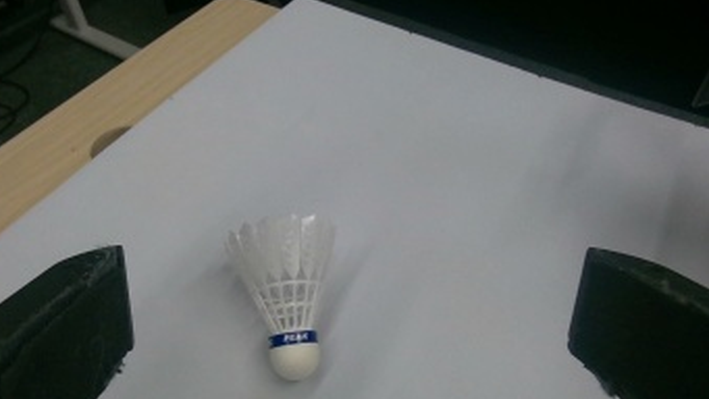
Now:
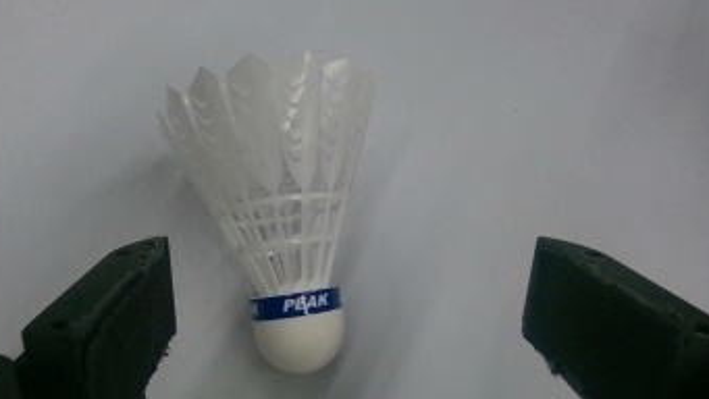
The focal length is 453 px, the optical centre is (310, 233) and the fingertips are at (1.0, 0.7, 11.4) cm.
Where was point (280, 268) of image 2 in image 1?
[283, 320]
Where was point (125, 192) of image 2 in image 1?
[204, 283]
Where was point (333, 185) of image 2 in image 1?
[310, 277]
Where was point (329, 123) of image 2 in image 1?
[305, 246]
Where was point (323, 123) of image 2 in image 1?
[302, 246]
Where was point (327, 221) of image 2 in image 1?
[307, 295]
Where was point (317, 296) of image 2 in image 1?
[301, 334]
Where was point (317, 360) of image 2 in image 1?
[303, 372]
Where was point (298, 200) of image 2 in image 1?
[291, 284]
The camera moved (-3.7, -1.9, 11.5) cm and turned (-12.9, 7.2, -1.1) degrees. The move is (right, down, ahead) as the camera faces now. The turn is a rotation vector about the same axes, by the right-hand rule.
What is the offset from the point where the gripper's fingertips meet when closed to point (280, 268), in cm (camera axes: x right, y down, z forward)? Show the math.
Match in image 1: (283, 320)
Lens distortion: small
Corrected for the turn = (283, 320) rotated by (12.9, -7.2, 1.1) degrees = (225, 216)
Parallax in x = 225 - 280 = -55 px
Pixels from centre = 225 - 310 = -85 px
Depth = (focal length * move right - pixels from centre * move ahead) / parallax = (453 * (-3.7) - (-85) * 11.5) / (-55) = (-1676.1 - (-977.5)) / (-55) = -698.6 / (-55) = 12.7 cm
Right of the camera = (x - centre x) * depth / focal length = (280 - 310) * 12.7 / 453 = -0.8 cm
Down from the camera = (y - centre y) * depth / focal length = (268 - 233) * 12.7 / 453 = 1.0 cm
From the fingertips = (right, down, depth) - fingertips = (-0.8, 1.0, 12.7) - (1.0, 0.7, 11.4) = (-1.8, 0.3, 1.3) cm
Between the fingers? maybe
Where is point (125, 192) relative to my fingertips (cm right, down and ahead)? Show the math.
Match in image 1: (204, 283)
Lens distortion: small
Corrected for the turn = (204, 283) rotated by (12.9, -7.2, 1.1) degrees = (141, 178)
Parallax in x = 141 - 125 = 16 px
Pixels from centre = 141 - 310 = -169 px
Depth = (focal length * move right - pixels from centre * move ahead) / parallax = (453 * (-3.7) - (-169) * 11.5) / 16 = (-1676.1 - (-1943.5)) / 16 = 267.4 / 16 = 16.7 cm
Right of the camera = (x - centre x) * depth / focal length = (125 - 310) * 16.7 / 453 = -6.8 cm
Down from the camera = (y - centre y) * depth / focal length = (192 - 233) * 16.7 / 453 = -1.5 cm
From the fingertips = (right, down, depth) - fingertips = (-6.8, -1.5, 16.7) - (1.0, 0.7, 11.4) = (-7.8, -2.2, 5.3) cm
Between the fingers? no
